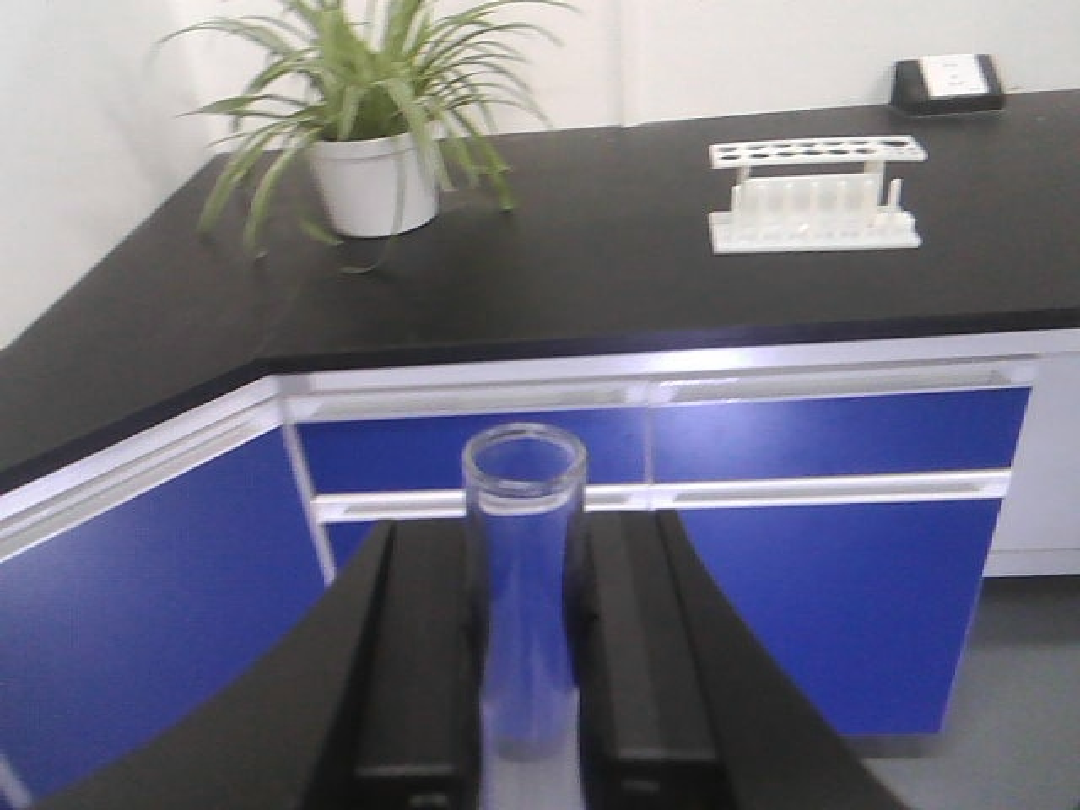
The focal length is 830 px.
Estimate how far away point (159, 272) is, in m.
1.012
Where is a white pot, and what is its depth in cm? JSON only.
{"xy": [365, 178], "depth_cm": 100.9}
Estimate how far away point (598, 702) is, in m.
0.086
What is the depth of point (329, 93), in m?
0.966
